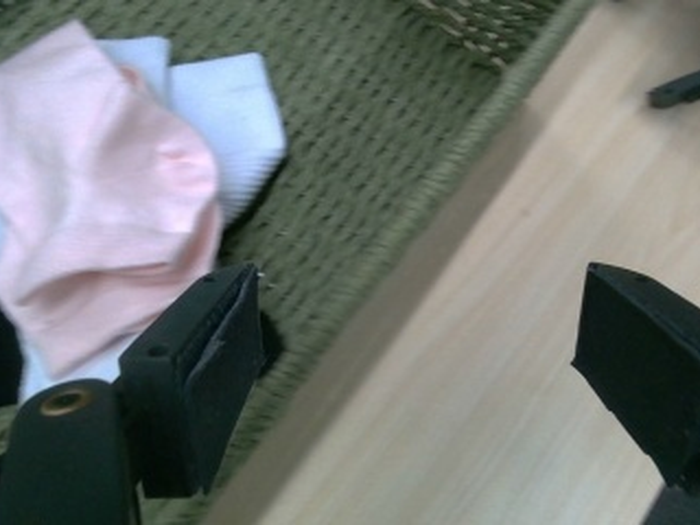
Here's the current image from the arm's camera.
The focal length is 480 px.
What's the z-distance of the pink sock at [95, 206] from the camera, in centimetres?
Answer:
18.9
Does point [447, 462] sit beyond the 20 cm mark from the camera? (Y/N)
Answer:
Y.
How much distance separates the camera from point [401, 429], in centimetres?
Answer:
24.2
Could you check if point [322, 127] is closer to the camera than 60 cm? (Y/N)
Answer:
Y.
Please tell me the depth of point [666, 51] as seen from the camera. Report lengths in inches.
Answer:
12.3
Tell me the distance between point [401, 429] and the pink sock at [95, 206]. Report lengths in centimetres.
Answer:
17.3
